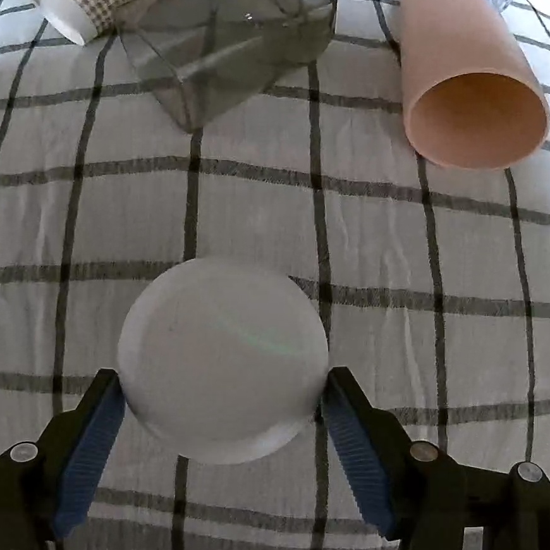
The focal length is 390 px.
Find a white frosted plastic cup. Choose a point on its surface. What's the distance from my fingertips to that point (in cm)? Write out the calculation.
Where the fingertips would meet: at (225, 381), depth ≈ 12.9 cm
White frosted plastic cup: at (223, 358), depth ≈ 10.1 cm
Forward = object depth - fingertip depth = 10.1 - 12.9 = -2.8 cm
Right of the fingertips ≈ -0.1 cm
Down from the fingertips ≈ -1.4 cm
Total distance = √(forward² + right² + down²) = √((-2.8)² + (-0.1)² + (-1.4)²) = 3.1 cm
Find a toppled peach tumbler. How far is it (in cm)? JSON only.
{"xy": [463, 87], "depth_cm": 17.4}
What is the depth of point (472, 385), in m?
0.153
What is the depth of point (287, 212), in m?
0.176
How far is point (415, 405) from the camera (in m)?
0.153
